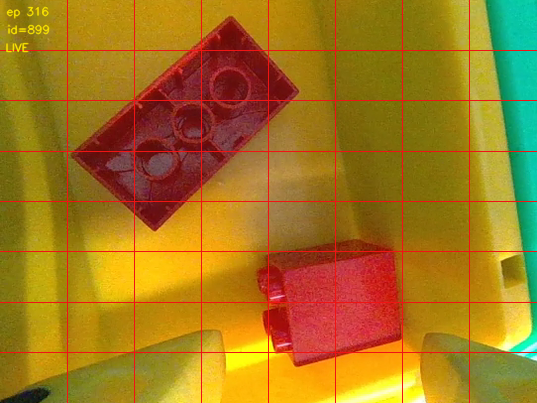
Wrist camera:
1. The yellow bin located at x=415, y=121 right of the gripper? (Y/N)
Y
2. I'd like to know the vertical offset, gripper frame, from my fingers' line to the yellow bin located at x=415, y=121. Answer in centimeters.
up 4.7
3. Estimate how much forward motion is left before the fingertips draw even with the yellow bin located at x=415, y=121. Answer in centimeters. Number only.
3.6
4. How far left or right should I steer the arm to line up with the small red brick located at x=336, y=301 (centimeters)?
right 0.5
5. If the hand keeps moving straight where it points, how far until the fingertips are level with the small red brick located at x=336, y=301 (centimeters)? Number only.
3.0
